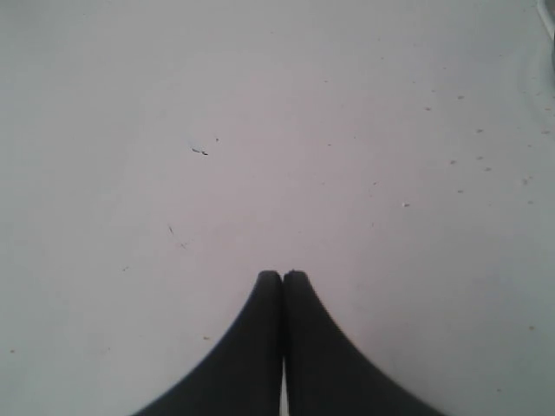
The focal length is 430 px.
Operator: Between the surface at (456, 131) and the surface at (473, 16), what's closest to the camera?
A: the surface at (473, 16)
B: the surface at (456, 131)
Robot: B
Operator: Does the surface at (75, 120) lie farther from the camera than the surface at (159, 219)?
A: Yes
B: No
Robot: A
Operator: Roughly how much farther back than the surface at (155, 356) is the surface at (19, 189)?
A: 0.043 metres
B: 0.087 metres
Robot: B
